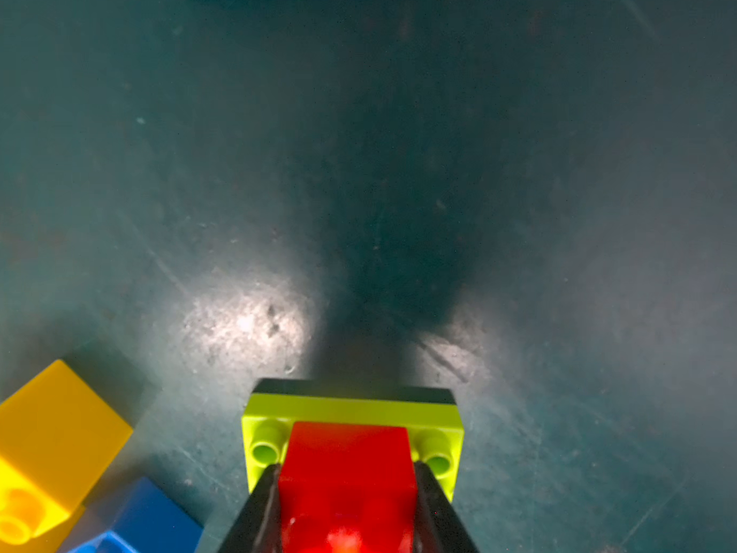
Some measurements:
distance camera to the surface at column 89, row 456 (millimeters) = 96
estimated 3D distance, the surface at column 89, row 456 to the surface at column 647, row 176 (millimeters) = 162
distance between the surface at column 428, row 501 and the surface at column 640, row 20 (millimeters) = 104
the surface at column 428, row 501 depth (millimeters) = 81
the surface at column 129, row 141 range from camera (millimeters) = 83
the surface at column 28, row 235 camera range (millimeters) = 90
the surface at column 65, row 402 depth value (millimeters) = 98
